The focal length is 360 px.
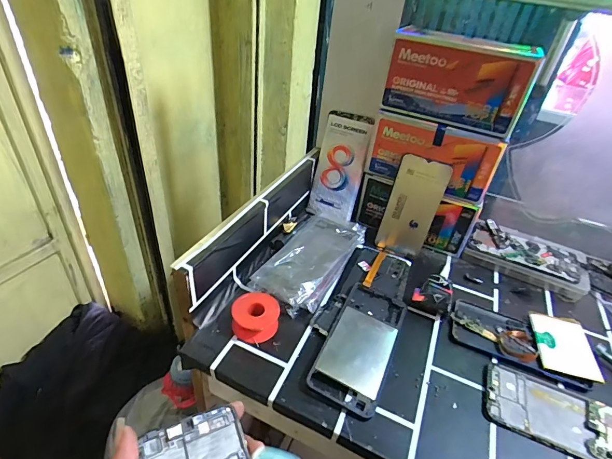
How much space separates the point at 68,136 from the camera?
0.701m

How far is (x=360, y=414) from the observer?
1.145 feet

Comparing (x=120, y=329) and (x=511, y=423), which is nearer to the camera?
(x=511, y=423)

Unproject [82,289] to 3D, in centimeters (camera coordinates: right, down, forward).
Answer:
(-58.5, 15.7, 93.7)

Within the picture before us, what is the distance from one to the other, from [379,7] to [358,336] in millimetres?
421

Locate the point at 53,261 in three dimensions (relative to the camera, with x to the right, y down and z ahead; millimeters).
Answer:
(-602, 77, 851)

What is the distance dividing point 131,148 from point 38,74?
0.638 ft

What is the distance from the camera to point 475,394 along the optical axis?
1.254 feet

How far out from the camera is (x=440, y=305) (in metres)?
0.449

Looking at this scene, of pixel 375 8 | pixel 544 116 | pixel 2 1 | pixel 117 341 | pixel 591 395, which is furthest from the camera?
pixel 117 341

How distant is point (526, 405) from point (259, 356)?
11.29 inches

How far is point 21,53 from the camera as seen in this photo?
633mm

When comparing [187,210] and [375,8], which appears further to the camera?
[187,210]

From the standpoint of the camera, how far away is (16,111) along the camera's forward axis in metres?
0.672

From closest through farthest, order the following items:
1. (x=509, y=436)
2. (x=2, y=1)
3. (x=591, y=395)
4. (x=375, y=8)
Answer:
(x=509, y=436) → (x=591, y=395) → (x=375, y=8) → (x=2, y=1)

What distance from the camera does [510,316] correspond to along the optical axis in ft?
1.545

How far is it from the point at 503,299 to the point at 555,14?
0.561m

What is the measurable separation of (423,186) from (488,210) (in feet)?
0.661

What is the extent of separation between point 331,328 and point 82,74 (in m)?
0.595

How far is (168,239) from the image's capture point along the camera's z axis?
84.5 centimetres

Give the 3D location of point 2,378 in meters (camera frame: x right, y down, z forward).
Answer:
(-0.688, 0.338, 0.810)

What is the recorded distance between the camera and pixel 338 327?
422mm

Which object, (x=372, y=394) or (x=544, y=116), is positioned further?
(x=544, y=116)
